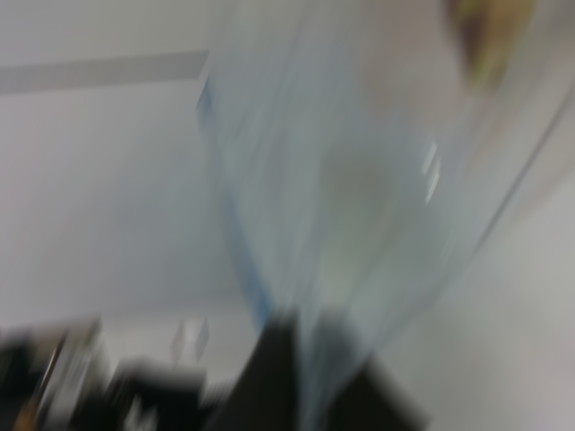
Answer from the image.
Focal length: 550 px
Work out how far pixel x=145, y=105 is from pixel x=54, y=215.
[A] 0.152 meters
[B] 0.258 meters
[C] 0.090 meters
A
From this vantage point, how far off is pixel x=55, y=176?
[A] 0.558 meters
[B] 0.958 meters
A
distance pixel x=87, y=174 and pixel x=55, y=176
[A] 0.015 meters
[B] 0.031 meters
B
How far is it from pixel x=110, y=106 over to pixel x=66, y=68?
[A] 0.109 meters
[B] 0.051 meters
B
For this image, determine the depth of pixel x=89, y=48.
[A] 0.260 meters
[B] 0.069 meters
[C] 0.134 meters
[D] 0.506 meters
D
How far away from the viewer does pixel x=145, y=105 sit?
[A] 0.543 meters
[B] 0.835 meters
A
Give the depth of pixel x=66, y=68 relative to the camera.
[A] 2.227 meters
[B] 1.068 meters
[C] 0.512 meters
C
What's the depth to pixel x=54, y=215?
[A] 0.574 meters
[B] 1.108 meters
A
